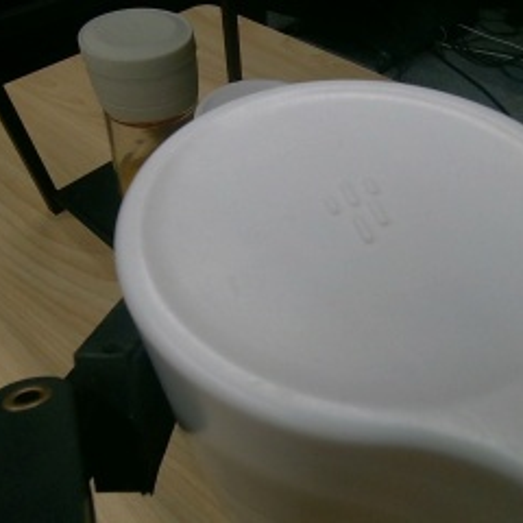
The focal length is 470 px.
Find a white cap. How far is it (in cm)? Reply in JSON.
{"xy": [136, 42], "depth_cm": 22.9}
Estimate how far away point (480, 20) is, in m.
1.98
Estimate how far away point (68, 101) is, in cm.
46.5
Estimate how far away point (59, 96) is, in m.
0.47
